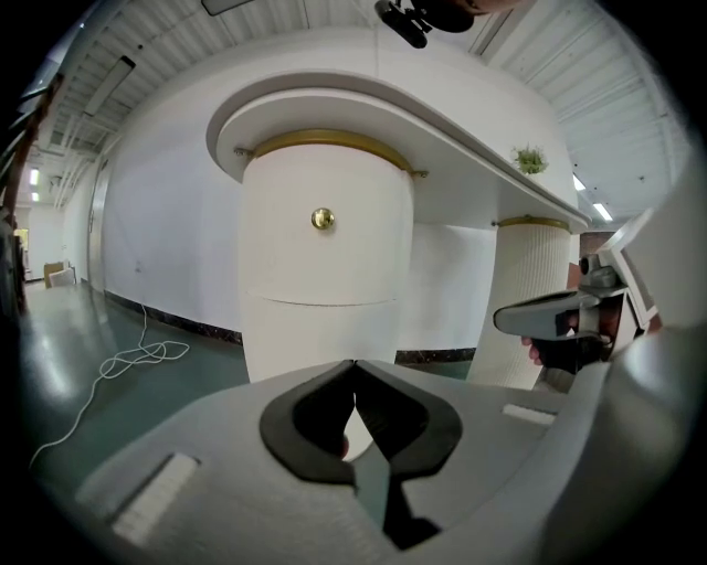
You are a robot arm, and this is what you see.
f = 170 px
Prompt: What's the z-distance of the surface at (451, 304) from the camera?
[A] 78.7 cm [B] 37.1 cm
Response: A

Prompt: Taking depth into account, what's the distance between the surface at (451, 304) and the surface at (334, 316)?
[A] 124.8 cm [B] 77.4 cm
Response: B

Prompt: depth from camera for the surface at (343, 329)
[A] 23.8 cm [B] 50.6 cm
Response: A

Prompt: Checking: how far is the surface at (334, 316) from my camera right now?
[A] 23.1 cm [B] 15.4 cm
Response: A

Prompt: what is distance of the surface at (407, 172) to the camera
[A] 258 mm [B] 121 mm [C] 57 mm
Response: A

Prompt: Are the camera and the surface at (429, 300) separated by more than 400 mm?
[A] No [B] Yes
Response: B

